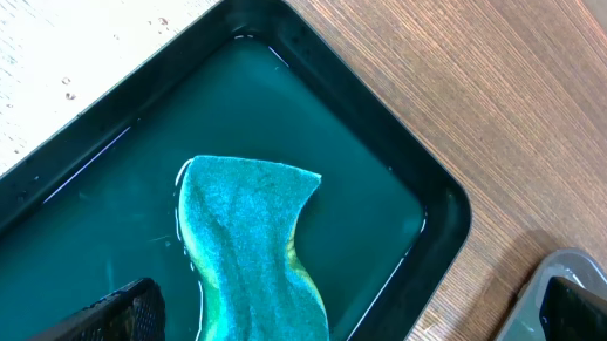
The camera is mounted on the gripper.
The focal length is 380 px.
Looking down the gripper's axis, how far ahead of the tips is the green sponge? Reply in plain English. About 0.089 m, forward only.
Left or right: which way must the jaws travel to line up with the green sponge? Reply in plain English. Left, as far as I can tell.
